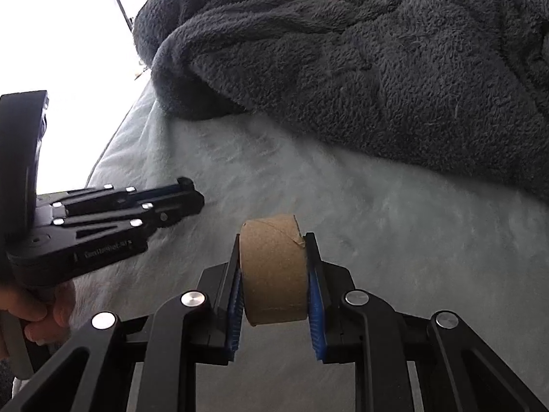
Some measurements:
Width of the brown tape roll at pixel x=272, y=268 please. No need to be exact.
2 cm
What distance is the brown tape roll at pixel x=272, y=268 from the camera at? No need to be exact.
10 cm
